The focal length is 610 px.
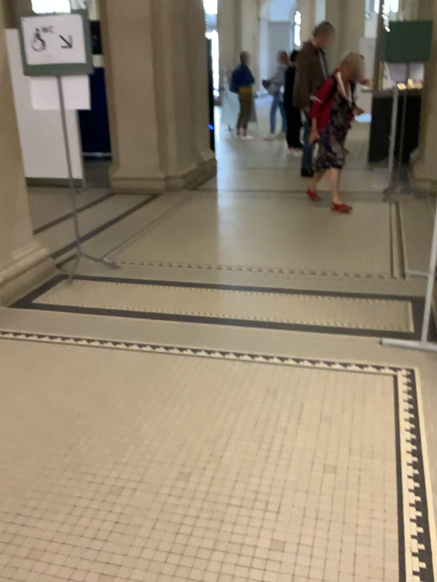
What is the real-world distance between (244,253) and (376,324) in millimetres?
1542

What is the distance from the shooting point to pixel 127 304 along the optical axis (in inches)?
159

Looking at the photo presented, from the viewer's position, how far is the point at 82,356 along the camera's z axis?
3311mm

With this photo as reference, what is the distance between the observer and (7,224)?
166 inches

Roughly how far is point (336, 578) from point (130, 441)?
3.36ft

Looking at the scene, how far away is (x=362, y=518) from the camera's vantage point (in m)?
2.08

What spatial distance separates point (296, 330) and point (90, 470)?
5.36 ft

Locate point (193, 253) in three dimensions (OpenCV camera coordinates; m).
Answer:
(-0.20, -0.30, 4.95)

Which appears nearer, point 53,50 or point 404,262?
point 53,50

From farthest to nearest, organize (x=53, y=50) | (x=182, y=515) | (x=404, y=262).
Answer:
(x=404, y=262) → (x=53, y=50) → (x=182, y=515)

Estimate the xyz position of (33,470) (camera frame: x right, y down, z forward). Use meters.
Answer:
(-0.72, 0.70, 2.35)

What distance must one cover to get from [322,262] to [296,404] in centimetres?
205

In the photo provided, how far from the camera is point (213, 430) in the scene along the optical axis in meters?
2.60

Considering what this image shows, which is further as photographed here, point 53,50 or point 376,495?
point 53,50

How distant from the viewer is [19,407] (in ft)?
9.19

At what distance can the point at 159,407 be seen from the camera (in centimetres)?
279

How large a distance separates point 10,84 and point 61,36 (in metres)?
0.47

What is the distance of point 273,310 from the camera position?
390 cm

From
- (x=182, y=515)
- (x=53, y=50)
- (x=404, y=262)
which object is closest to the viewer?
(x=182, y=515)

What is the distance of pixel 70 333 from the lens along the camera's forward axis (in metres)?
3.60

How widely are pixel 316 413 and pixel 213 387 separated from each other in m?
0.52

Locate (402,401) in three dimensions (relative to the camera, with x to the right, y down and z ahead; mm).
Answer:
(829, 501, 2785)
